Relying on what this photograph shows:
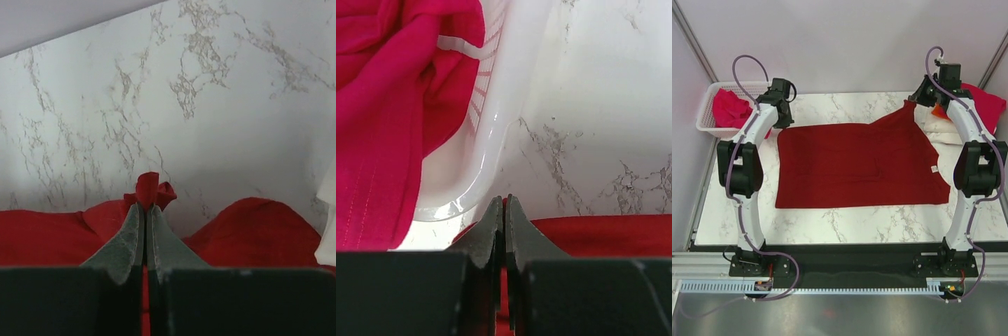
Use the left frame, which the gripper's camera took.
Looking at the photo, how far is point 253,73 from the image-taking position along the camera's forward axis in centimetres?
29.6

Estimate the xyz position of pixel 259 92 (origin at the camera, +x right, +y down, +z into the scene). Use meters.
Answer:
(0.088, -0.072, 0.293)

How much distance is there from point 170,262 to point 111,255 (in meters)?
0.017

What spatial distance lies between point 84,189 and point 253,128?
0.226 m

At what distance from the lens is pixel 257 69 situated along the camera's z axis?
295mm

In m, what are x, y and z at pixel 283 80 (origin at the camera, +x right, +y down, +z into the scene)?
(0.108, -0.081, 0.284)

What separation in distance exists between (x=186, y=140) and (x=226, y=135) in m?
0.045

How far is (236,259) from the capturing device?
291mm

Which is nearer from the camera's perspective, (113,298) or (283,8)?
(113,298)

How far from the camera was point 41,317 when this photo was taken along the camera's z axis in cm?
3.0

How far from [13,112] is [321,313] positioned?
1.671ft

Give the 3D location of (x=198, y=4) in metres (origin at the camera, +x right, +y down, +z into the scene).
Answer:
(0.032, -0.175, 0.322)

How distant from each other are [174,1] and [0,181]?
378 millimetres

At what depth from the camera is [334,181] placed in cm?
22.7

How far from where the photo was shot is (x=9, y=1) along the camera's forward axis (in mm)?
334

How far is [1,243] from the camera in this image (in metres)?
0.411

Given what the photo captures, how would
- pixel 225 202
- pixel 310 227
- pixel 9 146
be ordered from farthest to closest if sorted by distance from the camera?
pixel 9 146 > pixel 225 202 > pixel 310 227

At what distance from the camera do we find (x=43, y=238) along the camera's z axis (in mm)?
387

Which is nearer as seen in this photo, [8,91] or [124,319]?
[124,319]

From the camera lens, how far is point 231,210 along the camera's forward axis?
0.291m

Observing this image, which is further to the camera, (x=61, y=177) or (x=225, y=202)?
(x=61, y=177)

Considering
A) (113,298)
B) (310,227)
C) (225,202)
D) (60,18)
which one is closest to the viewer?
(113,298)

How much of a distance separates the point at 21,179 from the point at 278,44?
394mm
